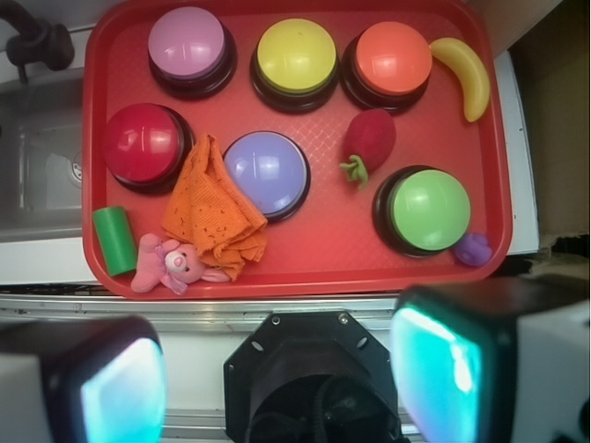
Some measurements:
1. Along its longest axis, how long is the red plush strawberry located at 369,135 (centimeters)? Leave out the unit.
6.2
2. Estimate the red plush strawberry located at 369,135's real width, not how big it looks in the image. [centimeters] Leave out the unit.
4.3
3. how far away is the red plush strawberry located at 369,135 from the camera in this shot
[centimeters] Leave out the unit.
25.7
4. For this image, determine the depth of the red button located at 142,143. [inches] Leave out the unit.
10.5
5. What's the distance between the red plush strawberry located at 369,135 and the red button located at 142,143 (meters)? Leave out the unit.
0.198
